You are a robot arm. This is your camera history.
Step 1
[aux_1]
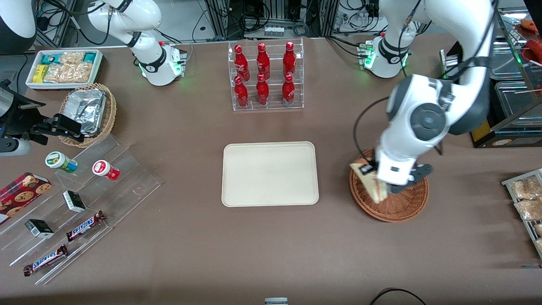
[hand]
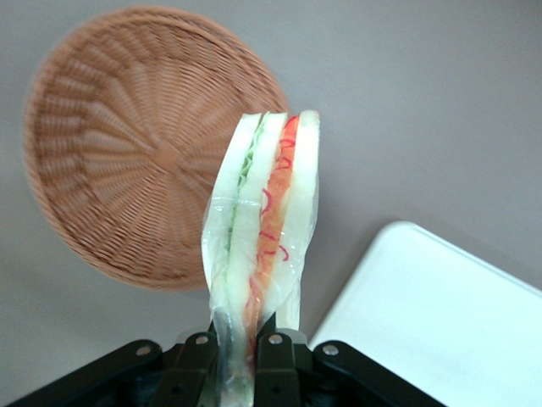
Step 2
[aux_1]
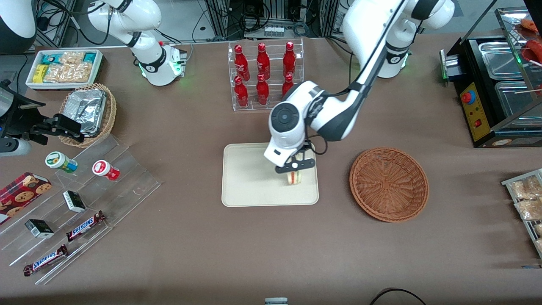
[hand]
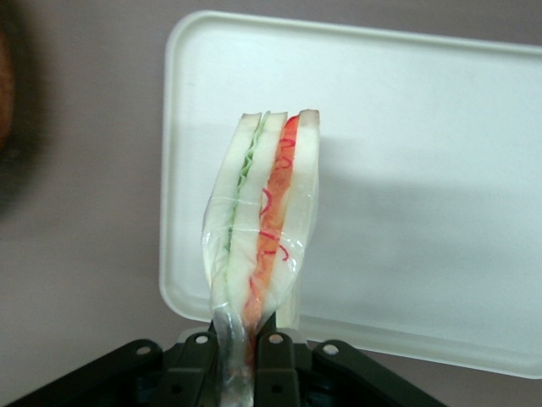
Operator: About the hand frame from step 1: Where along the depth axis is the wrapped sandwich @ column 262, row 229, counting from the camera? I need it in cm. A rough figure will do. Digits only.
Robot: 14
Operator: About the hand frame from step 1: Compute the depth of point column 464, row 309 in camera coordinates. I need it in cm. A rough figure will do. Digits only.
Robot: 41
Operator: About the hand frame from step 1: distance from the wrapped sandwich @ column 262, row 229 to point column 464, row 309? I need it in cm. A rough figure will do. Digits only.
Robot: 38
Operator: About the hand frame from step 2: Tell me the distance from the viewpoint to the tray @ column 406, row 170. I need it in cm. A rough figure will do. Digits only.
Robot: 27
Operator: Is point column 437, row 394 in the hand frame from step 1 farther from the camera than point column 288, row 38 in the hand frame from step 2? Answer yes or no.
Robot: Yes
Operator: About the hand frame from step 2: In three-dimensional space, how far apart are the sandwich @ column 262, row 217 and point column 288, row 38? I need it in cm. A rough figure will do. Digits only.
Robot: 17
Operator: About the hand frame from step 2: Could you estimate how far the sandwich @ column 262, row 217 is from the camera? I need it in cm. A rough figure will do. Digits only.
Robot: 15
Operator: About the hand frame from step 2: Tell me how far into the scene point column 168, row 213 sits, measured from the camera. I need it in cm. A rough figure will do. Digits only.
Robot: 30
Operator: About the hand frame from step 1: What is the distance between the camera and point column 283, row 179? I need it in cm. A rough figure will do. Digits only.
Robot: 16
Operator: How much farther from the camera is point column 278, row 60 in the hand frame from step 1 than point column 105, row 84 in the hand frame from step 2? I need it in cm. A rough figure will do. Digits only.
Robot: 9
